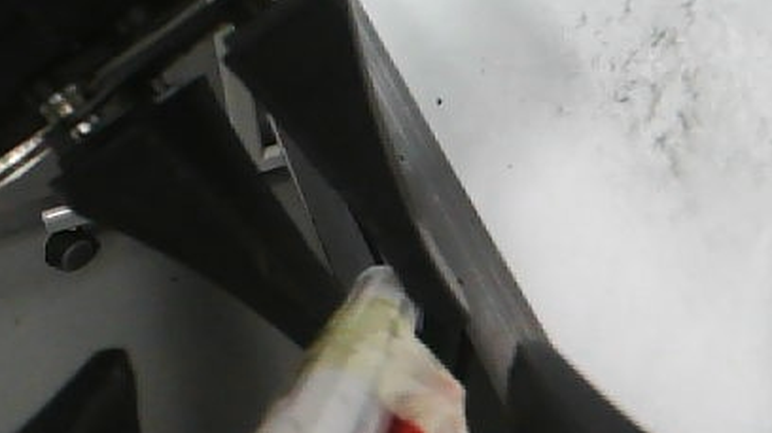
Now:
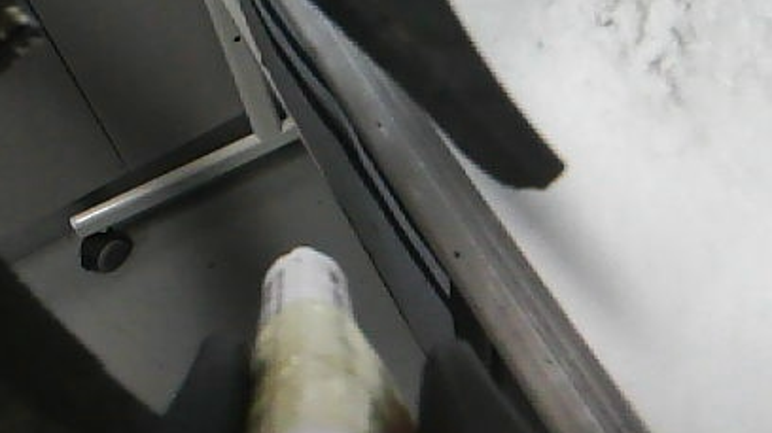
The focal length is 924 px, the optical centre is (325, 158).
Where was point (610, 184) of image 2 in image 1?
[608, 238]
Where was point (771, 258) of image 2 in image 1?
[740, 316]
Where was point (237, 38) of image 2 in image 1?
hidden
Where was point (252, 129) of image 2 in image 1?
hidden
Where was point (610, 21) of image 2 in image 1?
[626, 98]
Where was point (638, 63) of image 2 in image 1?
[646, 137]
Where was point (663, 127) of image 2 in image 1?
[661, 195]
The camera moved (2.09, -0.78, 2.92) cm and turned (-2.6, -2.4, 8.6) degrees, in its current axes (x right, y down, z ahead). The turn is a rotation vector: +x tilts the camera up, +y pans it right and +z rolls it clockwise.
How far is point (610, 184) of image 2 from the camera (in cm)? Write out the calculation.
In image 1: (608, 238)
Lens distortion: small
With the camera's turn undone = (608, 238) rotated by (2.6, 2.4, -8.6) degrees = (656, 150)
Disparity in x = 656 - 610 = 46 px
Pixels from centre = 656 - 325 = 331 px
Depth = (focal length * move right - pixels from centre * move ahead) / disparity = (924 * 2.09 - 331 * 2.92) / 46 = (1931.16 - 966.52) / 46 = 964.64 / 46 = 21.0 cm
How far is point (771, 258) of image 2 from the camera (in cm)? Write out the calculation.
In image 1: (740, 316)
Lens distortion: small
With the camera's turn undone = (740, 316) rotated by (2.6, 2.4, -8.6) degrees = (801, 209)
Disparity in y = 209 - 258 = -49 px
Pixels from centre = 209 - 158 = 51 px
Depth = (focal length * move down - pixels from centre * move ahead) / disparity = (924 * (-0.78) - 51 * 2.92) / (-49) = (-720.72 - 148.92) / (-49) = -869.64 / (-49) = 17.7 cm
